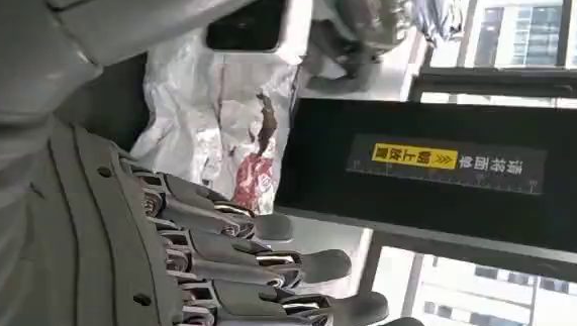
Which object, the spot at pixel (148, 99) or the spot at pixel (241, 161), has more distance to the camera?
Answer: spot at pixel (241, 161)
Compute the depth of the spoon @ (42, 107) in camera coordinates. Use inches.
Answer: No spoon in this image
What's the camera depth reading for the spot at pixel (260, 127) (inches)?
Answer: 17.7
